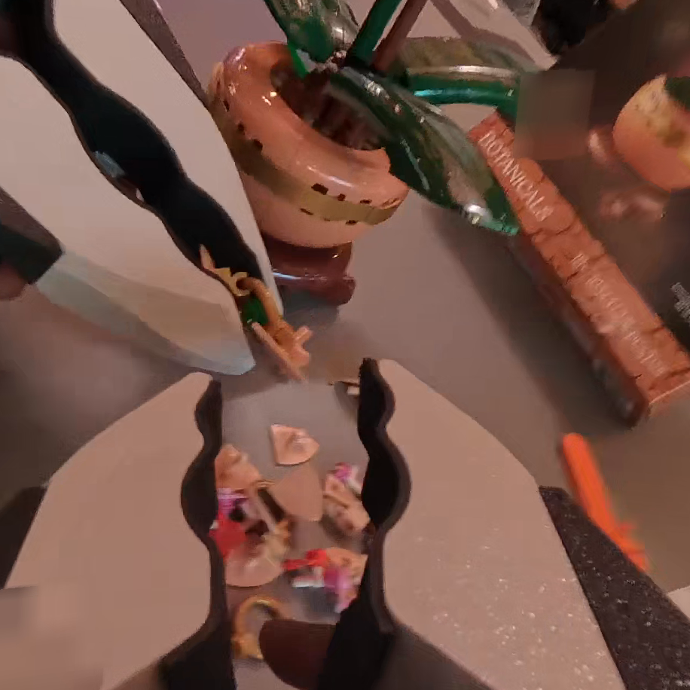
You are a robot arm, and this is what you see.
Operator: Which is closer to the camera if you compare the surface at (270, 220) and the surface at (486, 481)?
Robot: The surface at (486, 481).
Operator: Which is the closer of the two, the surface at (43, 31) or the surface at (261, 175)?
Robot: The surface at (43, 31).
Operator: Between the surface at (438, 312) and the surface at (486, 481), how far is it?
Robot: 23.7 cm.
Operator: Distance of the surface at (438, 312) from the lens?
Robot: 32.6 cm.
